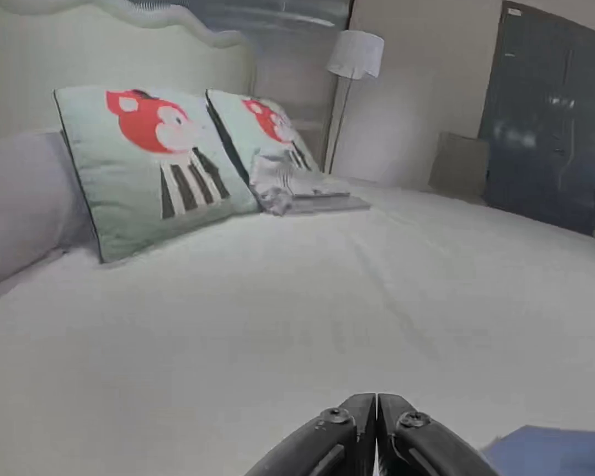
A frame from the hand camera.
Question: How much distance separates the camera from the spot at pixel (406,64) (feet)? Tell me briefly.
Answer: 8.1ft.

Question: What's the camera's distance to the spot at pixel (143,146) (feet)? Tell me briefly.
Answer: Around 1.8ft.

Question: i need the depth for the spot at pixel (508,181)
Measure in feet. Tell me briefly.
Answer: Close to 7.8ft.

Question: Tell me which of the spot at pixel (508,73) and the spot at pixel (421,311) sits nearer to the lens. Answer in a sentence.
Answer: That would be the spot at pixel (421,311).

